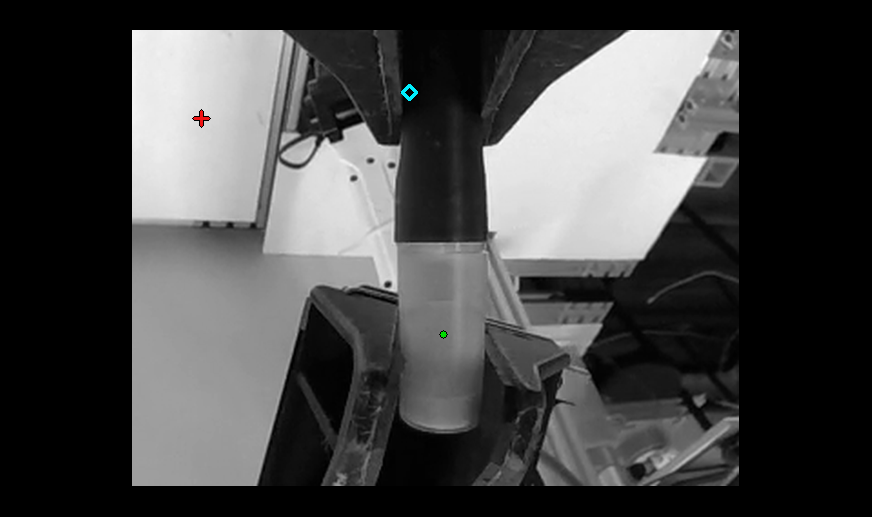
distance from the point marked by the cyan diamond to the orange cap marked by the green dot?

4.2 cm

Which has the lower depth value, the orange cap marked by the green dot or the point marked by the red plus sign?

the orange cap marked by the green dot

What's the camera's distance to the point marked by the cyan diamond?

12.4 cm

